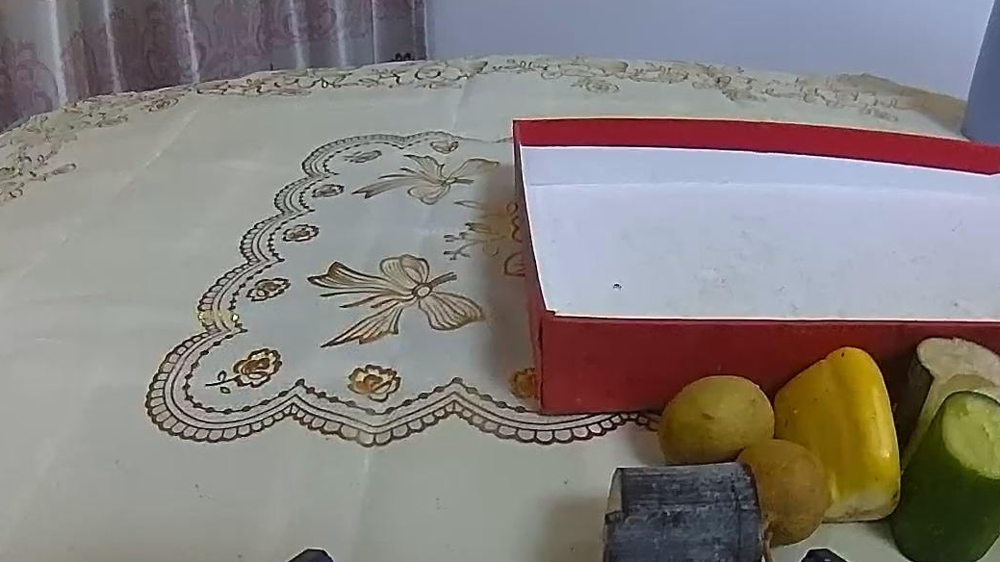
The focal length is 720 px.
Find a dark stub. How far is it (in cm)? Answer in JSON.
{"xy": [675, 558], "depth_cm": 14.1}
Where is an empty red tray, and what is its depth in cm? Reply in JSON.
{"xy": [832, 242], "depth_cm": 31.4}
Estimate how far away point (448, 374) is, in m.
0.227
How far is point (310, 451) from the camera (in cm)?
19.8
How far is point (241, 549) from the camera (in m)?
0.167
